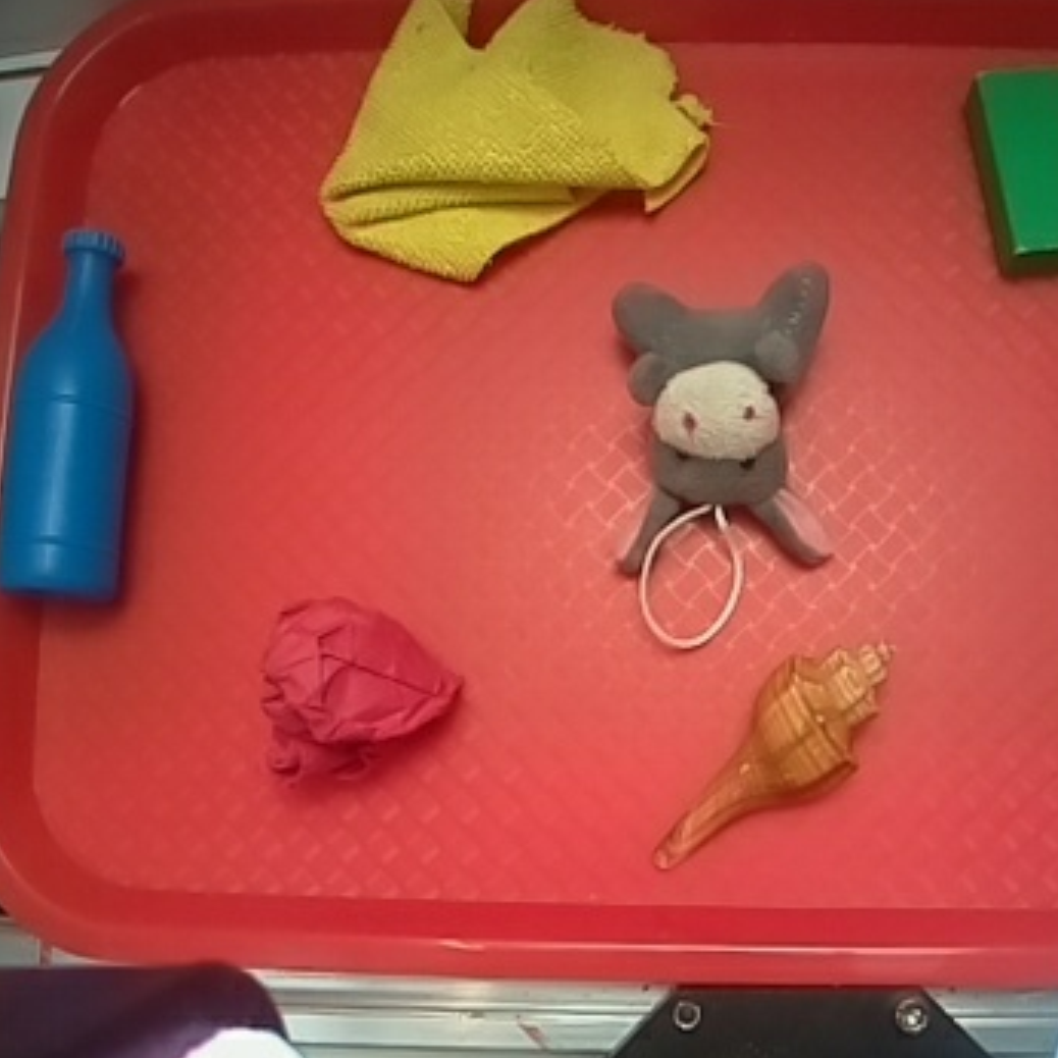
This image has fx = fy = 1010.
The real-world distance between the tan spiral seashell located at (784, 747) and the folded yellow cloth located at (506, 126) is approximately 202 mm.
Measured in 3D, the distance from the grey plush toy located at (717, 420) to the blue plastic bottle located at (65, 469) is 186 mm.
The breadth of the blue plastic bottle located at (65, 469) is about 34 mm.
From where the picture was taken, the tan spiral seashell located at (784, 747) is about 265 mm away.
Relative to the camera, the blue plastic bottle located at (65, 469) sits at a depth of 282 mm.
